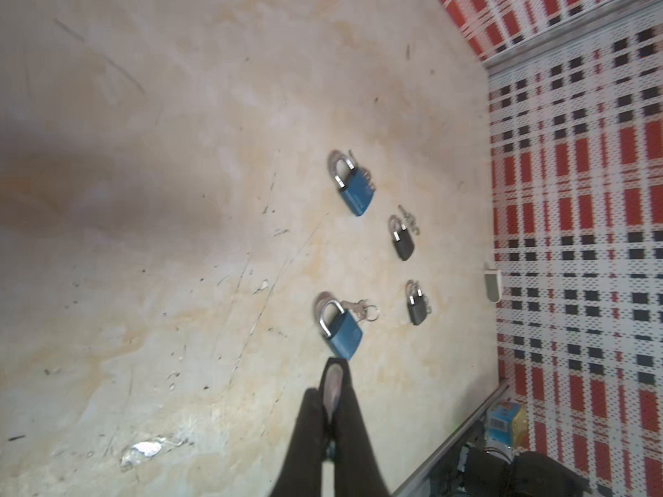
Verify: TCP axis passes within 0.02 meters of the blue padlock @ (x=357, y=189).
no
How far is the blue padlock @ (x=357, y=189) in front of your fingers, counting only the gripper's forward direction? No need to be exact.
Along the tool axis, the blue padlock @ (x=357, y=189) sits beyond the tool tip by 9 inches.
